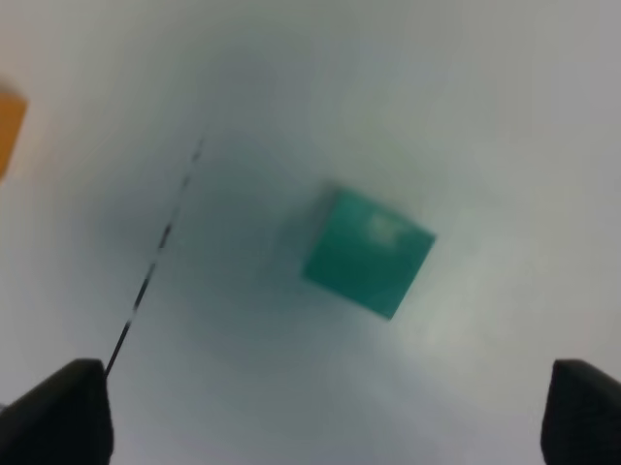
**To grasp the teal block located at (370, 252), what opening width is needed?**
Around 4.2 cm across.

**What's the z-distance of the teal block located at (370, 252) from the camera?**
Its depth is about 24.2 cm.

